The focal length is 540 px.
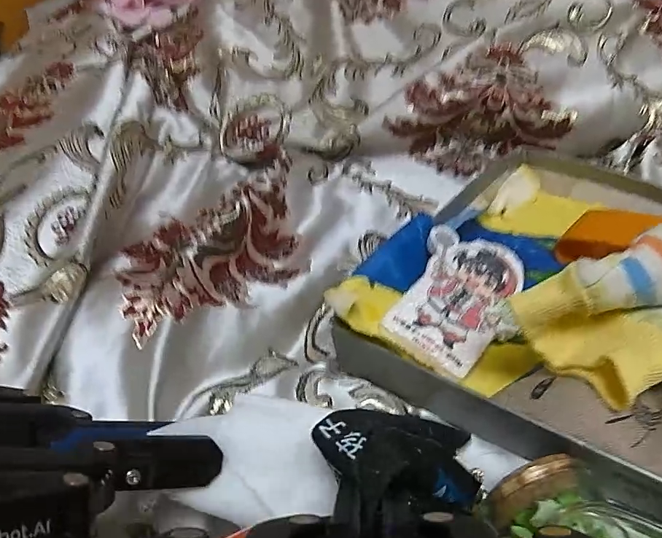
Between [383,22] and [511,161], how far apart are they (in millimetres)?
234

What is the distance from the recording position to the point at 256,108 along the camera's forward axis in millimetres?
458

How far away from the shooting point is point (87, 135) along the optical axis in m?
0.395

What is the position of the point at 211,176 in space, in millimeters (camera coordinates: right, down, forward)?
(-97, -77, 431)

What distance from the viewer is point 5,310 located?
272 millimetres

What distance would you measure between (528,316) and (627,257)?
5.2cm

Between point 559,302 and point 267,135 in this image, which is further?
point 267,135

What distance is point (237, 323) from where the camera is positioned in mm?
296

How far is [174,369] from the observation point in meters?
0.263

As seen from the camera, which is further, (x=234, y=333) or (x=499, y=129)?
(x=499, y=129)

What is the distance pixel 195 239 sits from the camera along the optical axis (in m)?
0.309

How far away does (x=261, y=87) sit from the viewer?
464mm

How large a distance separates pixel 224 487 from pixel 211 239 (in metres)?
0.170

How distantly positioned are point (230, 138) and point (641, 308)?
0.347 metres

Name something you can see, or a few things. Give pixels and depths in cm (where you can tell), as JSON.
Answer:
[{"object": "white cloth", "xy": [267, 479]}, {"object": "flat cartoon-printed charm", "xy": [457, 310], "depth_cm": 28.2}, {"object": "silver floral satin bedspread", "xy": [216, 165], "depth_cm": 43.8}, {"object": "yellow-cuffed striped sock", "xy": [617, 340], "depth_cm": 20.3}, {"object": "shallow grey metal tray", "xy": [421, 361], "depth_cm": 25.2}, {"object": "gold lid", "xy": [532, 483], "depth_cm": 18.2}]

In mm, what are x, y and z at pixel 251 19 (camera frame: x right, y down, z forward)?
(-86, -266, 525)

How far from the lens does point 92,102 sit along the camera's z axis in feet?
1.406

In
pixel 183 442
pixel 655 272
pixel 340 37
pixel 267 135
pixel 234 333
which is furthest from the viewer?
pixel 340 37
